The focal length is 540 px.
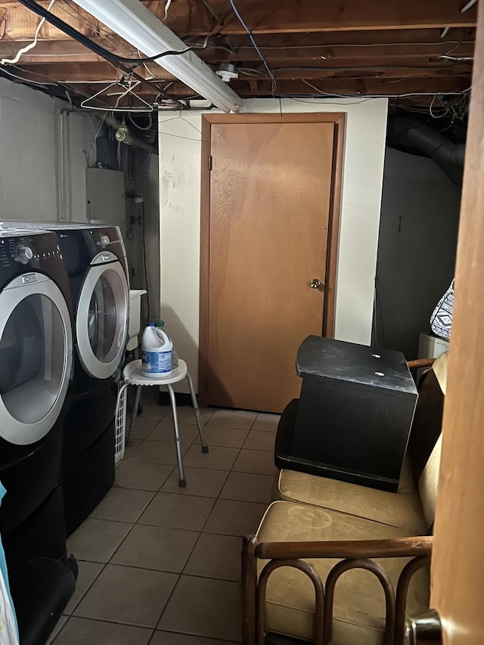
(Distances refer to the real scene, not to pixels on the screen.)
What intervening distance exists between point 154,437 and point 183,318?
0.91 metres

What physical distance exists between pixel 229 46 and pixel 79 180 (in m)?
1.86

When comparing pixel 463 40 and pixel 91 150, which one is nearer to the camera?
pixel 463 40

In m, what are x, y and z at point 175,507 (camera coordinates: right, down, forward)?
(-0.32, 0.90, 2.62)

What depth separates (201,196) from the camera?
3.69 m

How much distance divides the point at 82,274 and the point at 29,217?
135 centimetres

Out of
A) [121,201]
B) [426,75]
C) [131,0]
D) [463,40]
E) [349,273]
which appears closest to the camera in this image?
[131,0]

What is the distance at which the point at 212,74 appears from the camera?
2688mm

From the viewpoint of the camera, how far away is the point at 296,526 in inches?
71.1

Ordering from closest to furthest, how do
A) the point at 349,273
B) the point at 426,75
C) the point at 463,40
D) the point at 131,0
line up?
1. the point at 131,0
2. the point at 463,40
3. the point at 426,75
4. the point at 349,273

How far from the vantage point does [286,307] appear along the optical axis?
12.1 ft

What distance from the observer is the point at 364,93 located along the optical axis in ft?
10.9

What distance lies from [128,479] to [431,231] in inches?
128

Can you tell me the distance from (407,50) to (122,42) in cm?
132

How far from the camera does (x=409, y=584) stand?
1463mm

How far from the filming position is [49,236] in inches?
76.3

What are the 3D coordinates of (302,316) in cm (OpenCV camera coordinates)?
(41, -4, 368)

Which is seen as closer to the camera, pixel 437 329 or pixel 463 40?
pixel 463 40

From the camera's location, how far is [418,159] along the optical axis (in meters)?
4.54

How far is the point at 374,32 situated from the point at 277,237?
4.72ft

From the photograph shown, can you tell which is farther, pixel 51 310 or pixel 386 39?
pixel 386 39

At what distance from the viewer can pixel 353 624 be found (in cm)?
140

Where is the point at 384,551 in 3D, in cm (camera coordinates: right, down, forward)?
(35, 57, 134)
